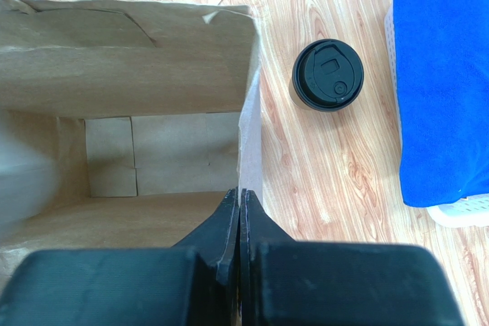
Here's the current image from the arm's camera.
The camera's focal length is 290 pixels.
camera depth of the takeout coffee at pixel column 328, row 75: 35.1 cm
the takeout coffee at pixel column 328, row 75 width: 8.5 cm
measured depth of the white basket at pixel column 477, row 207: 38.3 cm
